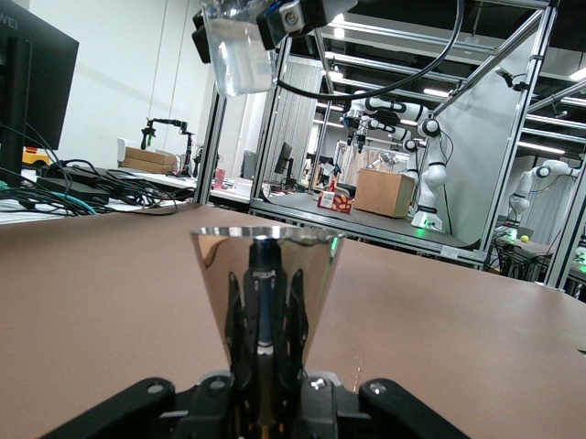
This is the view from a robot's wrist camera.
depth at the jigger seen at (265, 274) ... 9.4 cm
depth at the surface at (430, 216) ... 230.1 cm
depth at the surface at (116, 305) ... 37.3 cm
